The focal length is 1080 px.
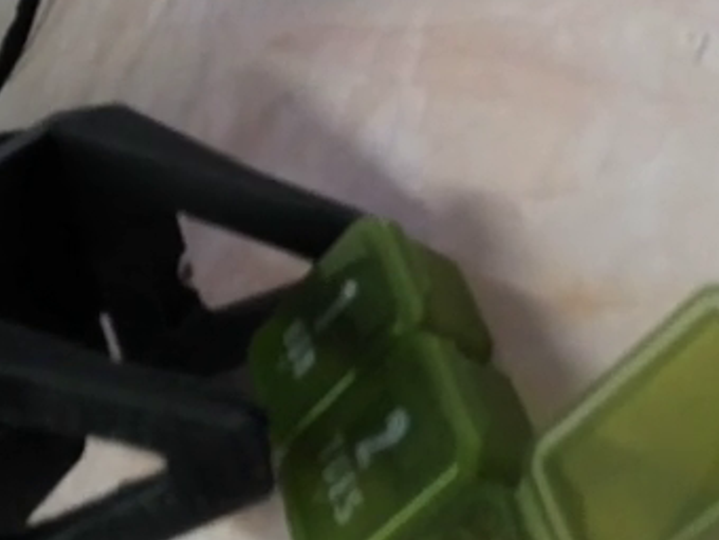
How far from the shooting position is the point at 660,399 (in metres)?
0.139

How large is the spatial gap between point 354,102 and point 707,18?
0.097 m

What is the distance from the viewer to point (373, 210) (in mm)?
234

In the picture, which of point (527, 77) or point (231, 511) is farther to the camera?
point (527, 77)

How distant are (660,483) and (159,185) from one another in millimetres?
126

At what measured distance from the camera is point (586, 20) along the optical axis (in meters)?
0.203

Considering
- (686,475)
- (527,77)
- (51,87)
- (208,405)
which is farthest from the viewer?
(51,87)

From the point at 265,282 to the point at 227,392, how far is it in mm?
100

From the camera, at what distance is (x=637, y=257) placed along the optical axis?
0.572 feet

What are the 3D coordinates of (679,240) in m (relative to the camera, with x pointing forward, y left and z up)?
(0.169, -0.051, 0.005)

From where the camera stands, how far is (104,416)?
0.155 metres

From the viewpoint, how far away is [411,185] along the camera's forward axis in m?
0.227

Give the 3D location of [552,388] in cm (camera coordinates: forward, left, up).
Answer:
(17.9, -3.2, -2.0)

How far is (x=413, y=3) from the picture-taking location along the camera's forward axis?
25.0 cm

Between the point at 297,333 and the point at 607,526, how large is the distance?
0.251ft

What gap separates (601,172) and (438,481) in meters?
0.065

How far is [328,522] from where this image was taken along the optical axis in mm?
172

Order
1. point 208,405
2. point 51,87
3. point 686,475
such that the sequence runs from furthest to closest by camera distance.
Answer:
point 51,87 > point 208,405 > point 686,475

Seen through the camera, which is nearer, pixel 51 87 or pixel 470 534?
pixel 470 534

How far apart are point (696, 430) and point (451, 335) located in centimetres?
5.3

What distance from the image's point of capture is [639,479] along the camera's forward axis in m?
0.137

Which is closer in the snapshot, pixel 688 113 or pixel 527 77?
pixel 688 113

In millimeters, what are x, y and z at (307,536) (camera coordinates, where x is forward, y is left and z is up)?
(176, 9, -44)
